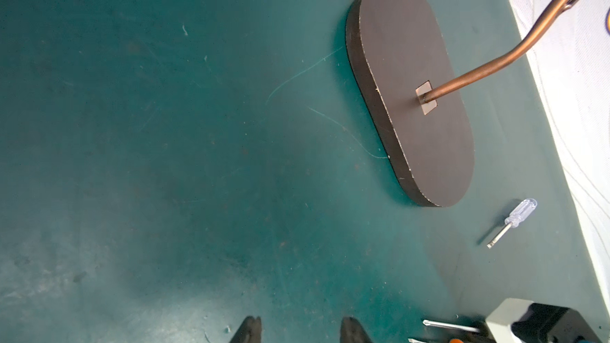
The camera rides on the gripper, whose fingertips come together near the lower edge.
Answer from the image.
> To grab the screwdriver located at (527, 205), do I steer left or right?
Right.
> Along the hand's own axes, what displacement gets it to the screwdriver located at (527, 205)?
Right: 0.340 m, then down: 0.075 m, then forward: 0.246 m.
